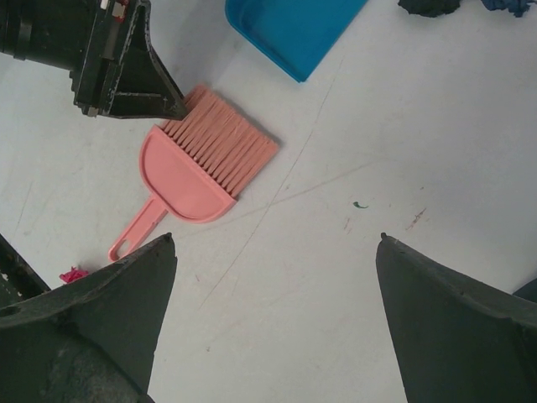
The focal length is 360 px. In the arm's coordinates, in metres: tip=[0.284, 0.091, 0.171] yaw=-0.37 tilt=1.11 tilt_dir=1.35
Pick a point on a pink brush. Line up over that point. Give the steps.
Pink brush: at (205, 154)
Where the gripper would land: (333, 258)
Offset right in the image ≈ -0.119 m
Offset up in the image ≈ 0.101 m
Image right, in the arm's axes = (cos(yaw), sin(yaw)) = (cos(-0.37), sin(-0.37)) = (0.932, -0.362)
Image up, in the arm's axes = (-sin(yaw), cos(yaw)) = (0.362, 0.932)
Move = offset right × image right + offset up × image up = -0.119 × (0.932, -0.362) + 0.101 × (0.362, 0.932) = (-0.074, 0.137) m
New position = tip + move = (0.284, 0.091) + (-0.074, 0.137) = (0.210, 0.228) m
Length of the move = √((-0.074)² + 0.137²) = 0.156 m
Lined up already (within 0.02 m)? 0.156 ≥ 0.02, so no
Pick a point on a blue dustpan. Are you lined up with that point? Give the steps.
Blue dustpan: at (294, 28)
Where the gripper would land: (333, 258)
Offset right in the image ≈ -0.028 m
Offset up in the image ≈ 0.216 m
Image right, in the arm's axes = (cos(yaw), sin(yaw)) = (cos(-0.37), sin(-0.37)) = (0.932, -0.362)
Image up, in the arm's axes = (-sin(yaw), cos(yaw)) = (0.362, 0.932)
Move = offset right × image right + offset up × image up = -0.028 × (0.932, -0.362) + 0.216 × (0.362, 0.932) = (0.052, 0.211) m
New position = tip + move = (0.284, 0.091) + (0.052, 0.211) = (0.336, 0.302) m
Length of the move = √(0.052² + 0.211²) = 0.217 m
Lined up (within 0.02 m)? 0.217 ≥ 0.02, so no
